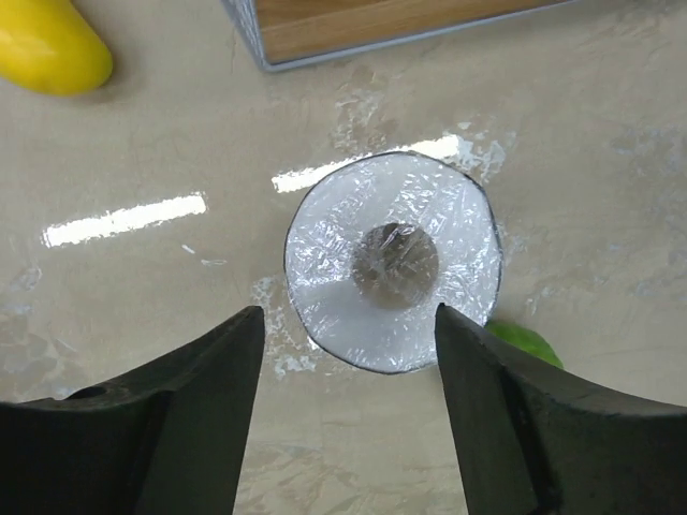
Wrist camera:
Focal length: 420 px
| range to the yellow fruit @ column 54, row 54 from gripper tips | 0.23 metres |
